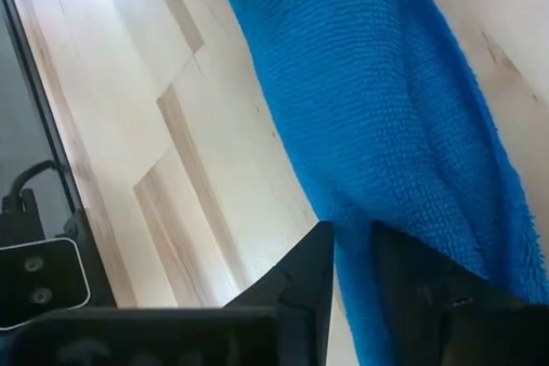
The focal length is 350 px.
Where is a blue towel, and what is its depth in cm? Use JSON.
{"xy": [386, 126], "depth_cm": 9.4}
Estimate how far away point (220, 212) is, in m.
0.15
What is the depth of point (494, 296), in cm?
6.0
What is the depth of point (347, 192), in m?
0.10
